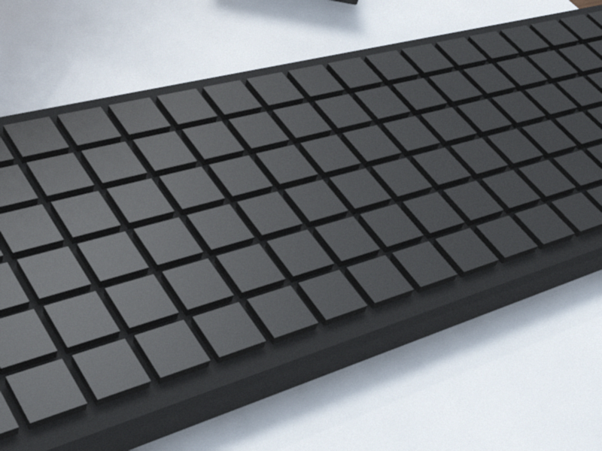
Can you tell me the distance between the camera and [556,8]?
0.541 m

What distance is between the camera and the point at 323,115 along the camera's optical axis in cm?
40.5

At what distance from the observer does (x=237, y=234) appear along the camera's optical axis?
13.67 inches

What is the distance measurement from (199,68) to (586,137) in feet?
0.515

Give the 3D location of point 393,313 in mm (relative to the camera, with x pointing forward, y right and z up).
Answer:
(343, 29, -28)

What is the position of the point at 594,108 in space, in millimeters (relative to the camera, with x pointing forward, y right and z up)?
(452, 122, 49)

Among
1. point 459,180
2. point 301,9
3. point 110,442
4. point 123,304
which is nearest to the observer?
point 110,442

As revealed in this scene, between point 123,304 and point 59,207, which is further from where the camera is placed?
point 59,207

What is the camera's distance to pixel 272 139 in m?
0.386

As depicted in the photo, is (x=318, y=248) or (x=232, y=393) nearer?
(x=232, y=393)

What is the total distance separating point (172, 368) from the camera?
0.993 ft

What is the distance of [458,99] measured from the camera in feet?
1.417

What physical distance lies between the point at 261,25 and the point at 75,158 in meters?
0.141

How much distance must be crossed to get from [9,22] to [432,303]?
20.2 centimetres

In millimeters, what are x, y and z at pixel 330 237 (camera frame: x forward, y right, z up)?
(356, 10, -4)

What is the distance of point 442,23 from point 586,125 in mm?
96

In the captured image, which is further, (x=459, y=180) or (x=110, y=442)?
(x=459, y=180)

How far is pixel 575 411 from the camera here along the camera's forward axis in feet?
1.153

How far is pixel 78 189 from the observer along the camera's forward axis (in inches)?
13.57

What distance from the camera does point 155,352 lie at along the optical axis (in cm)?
30.5

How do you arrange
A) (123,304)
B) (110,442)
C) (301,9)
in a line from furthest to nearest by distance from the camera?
(301,9)
(123,304)
(110,442)

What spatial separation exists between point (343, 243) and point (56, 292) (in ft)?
0.315

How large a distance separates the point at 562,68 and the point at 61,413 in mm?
280
